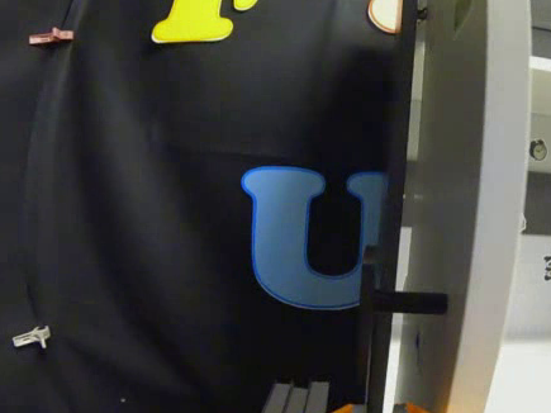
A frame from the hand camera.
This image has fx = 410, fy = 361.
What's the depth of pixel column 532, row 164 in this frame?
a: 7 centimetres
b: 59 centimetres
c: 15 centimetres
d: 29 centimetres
b
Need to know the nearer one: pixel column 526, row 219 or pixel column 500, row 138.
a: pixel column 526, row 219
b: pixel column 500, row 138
b
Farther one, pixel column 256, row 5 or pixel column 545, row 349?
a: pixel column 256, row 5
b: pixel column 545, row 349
a
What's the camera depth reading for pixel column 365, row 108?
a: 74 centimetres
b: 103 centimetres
a
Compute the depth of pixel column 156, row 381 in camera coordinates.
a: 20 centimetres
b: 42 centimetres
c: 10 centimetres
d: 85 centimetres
d
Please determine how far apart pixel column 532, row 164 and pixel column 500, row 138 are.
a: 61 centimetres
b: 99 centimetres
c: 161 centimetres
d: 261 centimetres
a
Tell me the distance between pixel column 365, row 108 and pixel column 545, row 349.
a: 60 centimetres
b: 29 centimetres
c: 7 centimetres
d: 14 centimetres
a
